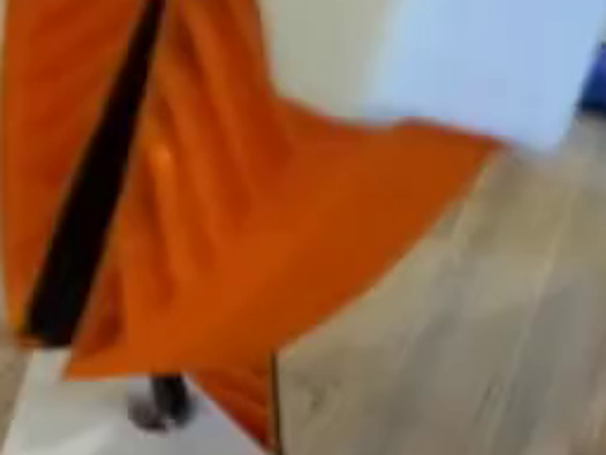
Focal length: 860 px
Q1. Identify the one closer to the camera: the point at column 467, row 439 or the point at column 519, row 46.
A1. The point at column 519, row 46.

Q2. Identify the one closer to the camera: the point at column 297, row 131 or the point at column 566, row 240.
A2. The point at column 297, row 131.

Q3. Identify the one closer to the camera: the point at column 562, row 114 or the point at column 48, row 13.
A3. The point at column 562, row 114.

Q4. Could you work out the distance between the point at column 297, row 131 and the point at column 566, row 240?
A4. About 40.8 centimetres.

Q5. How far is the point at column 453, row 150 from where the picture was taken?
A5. About 9.8 centimetres.

